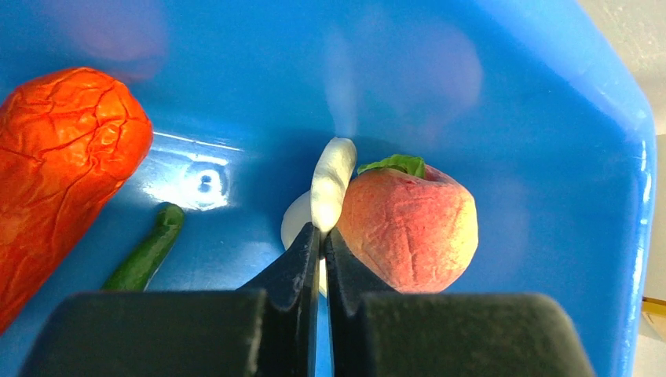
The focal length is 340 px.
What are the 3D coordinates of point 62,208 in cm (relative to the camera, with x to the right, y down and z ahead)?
(-7.6, 0.5, 9.7)

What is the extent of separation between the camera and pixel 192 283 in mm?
151

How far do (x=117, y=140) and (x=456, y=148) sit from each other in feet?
0.455

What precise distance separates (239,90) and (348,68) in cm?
4.1

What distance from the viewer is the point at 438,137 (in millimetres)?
150

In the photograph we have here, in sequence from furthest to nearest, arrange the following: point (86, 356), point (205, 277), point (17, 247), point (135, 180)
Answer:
point (205, 277)
point (135, 180)
point (17, 247)
point (86, 356)

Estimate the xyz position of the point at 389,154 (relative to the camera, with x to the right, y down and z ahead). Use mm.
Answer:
(32, -19, 174)

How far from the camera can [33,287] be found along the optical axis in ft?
0.329

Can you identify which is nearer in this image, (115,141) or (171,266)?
(115,141)

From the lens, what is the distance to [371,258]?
145 millimetres

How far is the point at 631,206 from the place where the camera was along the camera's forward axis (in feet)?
0.460

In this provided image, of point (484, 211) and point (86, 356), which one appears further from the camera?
point (484, 211)

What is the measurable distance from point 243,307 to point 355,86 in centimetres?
9.0

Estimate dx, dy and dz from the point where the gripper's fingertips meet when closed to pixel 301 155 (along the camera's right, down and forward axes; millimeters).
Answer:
(-11, -37, 25)

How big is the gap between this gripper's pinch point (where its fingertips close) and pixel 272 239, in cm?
3.6

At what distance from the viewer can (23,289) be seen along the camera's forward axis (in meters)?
0.098

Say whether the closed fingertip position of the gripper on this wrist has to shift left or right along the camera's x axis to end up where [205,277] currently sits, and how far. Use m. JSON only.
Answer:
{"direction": "left", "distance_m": 0.053}

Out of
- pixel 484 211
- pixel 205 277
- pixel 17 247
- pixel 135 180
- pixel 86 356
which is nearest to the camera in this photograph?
pixel 86 356

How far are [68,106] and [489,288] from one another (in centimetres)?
19.1

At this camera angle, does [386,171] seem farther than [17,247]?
Yes

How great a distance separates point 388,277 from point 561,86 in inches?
3.61

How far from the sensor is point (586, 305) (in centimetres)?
14.6

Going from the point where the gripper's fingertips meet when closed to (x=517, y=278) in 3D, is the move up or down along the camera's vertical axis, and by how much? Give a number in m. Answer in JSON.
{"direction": "down", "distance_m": 0.024}

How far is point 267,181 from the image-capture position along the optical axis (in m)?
0.169

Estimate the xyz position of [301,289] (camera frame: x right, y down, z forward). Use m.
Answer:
(-0.006, 0.024, 0.083)

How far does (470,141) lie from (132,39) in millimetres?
134

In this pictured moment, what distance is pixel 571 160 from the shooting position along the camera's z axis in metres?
0.146
